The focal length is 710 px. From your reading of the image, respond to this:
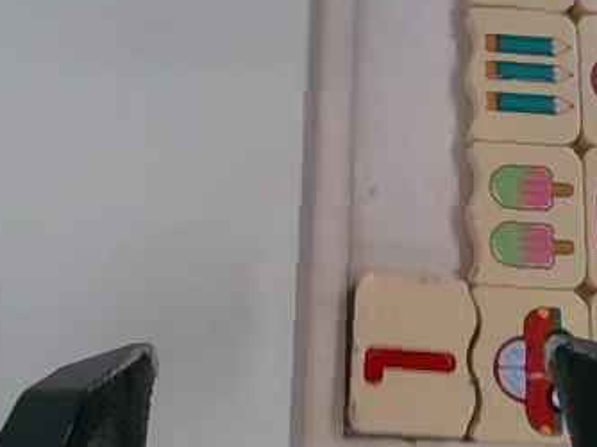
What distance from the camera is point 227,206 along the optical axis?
168 millimetres

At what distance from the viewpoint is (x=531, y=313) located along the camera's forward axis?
0.162 m

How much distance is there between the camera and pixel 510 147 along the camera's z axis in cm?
17.3

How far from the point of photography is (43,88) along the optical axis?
0.173m

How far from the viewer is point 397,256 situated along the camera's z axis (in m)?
0.166

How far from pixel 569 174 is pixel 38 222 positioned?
0.127m

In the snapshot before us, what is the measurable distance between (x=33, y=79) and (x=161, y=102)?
0.104ft

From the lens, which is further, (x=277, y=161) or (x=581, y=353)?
(x=277, y=161)

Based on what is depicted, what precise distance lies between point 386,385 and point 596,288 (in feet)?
0.180

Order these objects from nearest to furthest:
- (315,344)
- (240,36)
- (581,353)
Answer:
(581,353)
(315,344)
(240,36)

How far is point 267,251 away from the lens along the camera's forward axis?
0.544ft

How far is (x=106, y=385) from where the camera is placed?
81 millimetres

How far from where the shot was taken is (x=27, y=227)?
0.536 ft

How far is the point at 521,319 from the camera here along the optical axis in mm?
161

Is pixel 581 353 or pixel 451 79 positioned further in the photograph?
pixel 451 79

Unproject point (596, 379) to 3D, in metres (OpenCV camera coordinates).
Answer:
(0.039, 0.020, 0.090)

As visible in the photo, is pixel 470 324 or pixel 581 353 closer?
pixel 581 353

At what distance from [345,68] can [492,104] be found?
3.7 cm

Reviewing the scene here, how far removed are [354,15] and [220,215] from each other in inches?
2.45

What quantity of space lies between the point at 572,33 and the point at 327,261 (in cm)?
8.6

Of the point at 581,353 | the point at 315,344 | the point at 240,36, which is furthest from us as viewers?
the point at 240,36

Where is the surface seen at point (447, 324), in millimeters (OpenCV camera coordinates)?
(34, 23, 160)

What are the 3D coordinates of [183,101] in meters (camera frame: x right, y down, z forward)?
(-0.028, -0.029, 0.175)
